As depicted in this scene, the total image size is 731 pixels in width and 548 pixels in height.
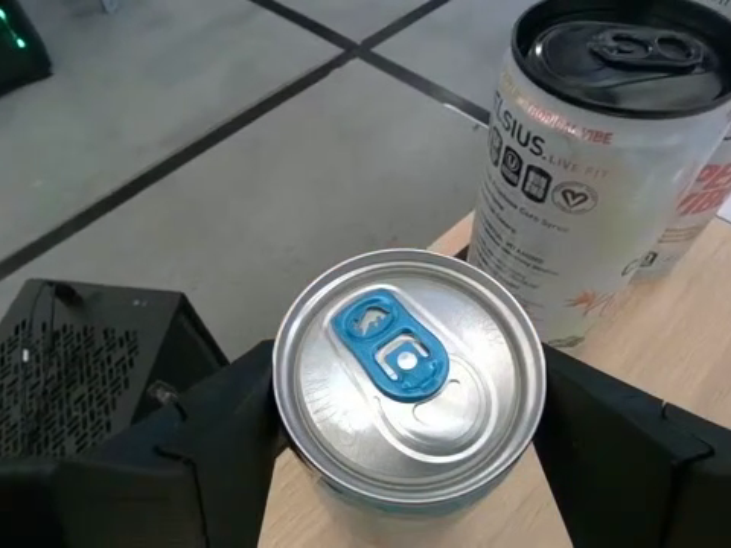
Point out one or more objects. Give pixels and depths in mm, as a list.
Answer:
- can (408, 373): 89 mm

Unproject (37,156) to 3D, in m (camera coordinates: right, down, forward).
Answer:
(-1.211, -0.436, 1.789)

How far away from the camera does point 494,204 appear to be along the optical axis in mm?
143

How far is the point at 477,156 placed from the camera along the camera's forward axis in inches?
63.96

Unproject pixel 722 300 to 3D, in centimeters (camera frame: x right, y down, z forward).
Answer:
(18.5, 1.4, 25.5)

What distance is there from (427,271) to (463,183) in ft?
4.958

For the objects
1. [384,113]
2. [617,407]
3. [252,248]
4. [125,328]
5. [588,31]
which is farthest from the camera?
[384,113]

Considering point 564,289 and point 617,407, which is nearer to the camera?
point 617,407

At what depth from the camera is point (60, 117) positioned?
6.322 ft

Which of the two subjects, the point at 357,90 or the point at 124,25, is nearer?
the point at 357,90

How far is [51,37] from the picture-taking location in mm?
2337

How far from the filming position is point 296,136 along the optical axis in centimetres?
174.9

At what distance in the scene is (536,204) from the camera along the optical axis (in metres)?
0.129

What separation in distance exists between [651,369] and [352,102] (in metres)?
1.759

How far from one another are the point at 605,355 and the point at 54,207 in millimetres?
1808

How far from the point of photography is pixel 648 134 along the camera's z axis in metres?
0.108

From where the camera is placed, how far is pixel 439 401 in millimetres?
88

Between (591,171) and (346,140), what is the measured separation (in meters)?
1.661
